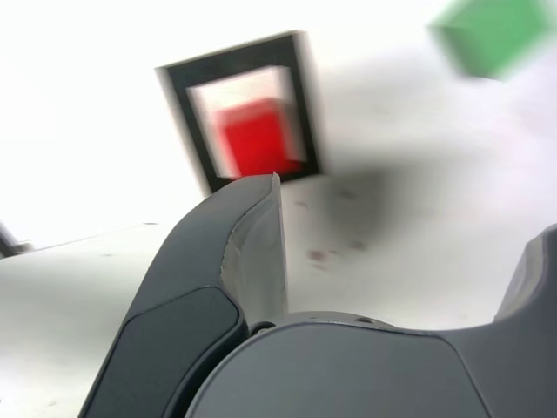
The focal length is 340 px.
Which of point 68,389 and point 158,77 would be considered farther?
point 68,389

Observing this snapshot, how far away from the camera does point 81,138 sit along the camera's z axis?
9.59 inches

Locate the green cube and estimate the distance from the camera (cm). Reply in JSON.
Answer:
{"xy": [493, 34], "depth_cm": 19.4}

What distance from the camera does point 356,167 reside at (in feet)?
0.895

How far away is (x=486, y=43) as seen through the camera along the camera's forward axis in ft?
0.644

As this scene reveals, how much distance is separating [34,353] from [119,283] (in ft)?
0.446

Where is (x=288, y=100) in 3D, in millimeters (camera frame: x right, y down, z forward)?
(9, -78, 243)

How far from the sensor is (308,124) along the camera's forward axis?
0.827 ft

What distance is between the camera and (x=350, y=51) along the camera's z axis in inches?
9.06

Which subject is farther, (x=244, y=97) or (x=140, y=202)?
(x=140, y=202)

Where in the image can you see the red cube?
(252,140)

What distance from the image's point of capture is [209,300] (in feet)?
0.234

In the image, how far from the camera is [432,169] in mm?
279

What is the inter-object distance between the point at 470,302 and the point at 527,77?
0.227 m

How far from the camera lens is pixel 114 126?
9.50 inches

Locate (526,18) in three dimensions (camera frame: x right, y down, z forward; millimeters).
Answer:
(143, -108, 192)

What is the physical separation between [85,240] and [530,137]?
1.236 ft

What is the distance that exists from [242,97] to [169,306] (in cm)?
19.5
